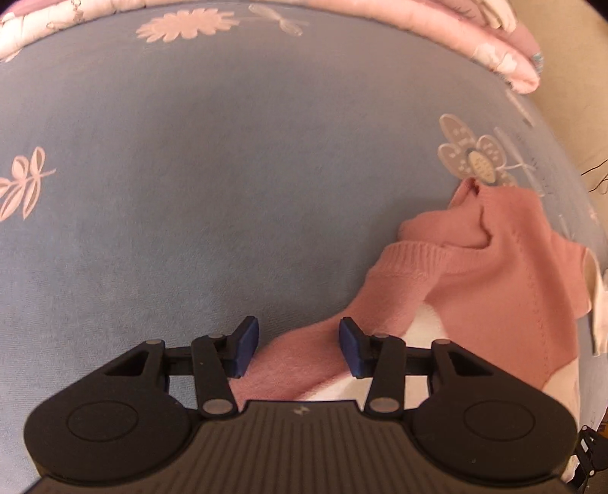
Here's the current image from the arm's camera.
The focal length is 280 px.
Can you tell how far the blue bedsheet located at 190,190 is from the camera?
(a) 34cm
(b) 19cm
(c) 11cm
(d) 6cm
b
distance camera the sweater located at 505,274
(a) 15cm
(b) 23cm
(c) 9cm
b
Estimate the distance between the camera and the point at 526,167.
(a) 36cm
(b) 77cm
a
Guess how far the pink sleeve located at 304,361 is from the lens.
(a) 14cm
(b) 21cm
a
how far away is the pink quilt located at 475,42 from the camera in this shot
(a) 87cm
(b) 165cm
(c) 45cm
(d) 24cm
c
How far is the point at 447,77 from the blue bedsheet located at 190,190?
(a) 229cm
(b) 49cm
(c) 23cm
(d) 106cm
b
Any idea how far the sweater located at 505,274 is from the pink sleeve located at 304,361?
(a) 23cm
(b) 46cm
a
